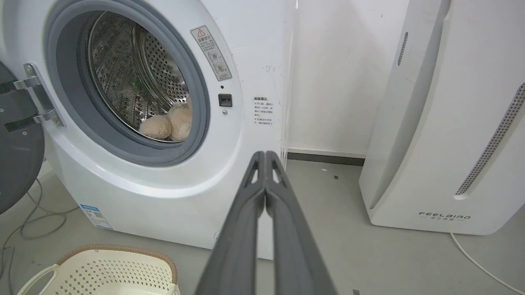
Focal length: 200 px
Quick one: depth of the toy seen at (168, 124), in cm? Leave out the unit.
55.2

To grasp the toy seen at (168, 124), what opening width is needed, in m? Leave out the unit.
0.079

